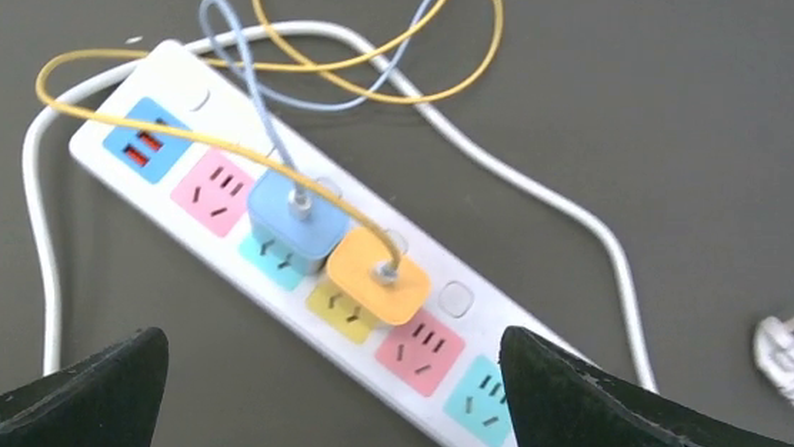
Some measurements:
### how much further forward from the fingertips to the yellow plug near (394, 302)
About 2.3 inches

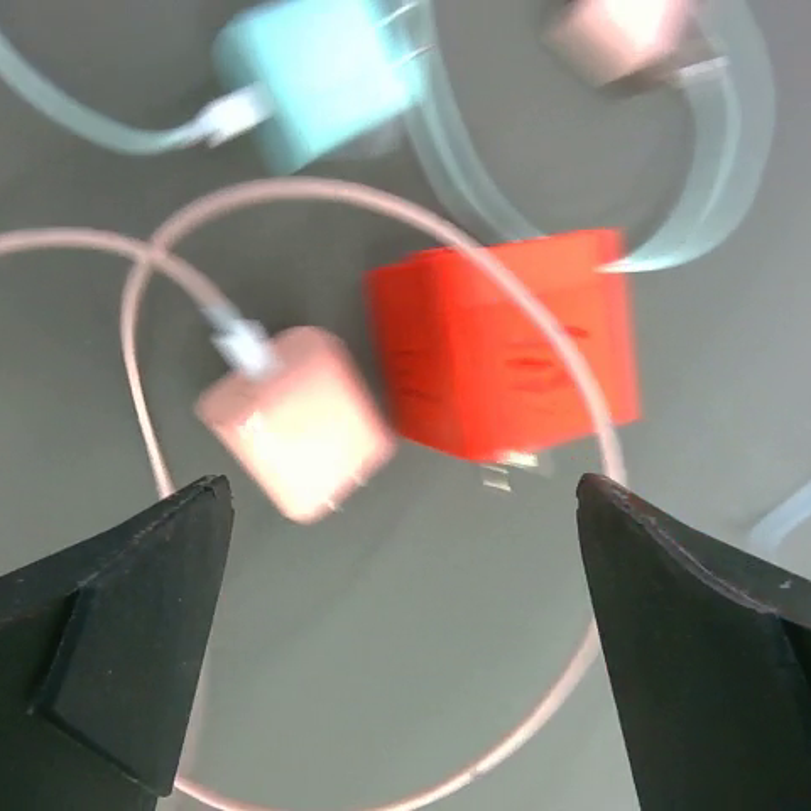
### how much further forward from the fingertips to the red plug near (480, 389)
About 1.6 inches

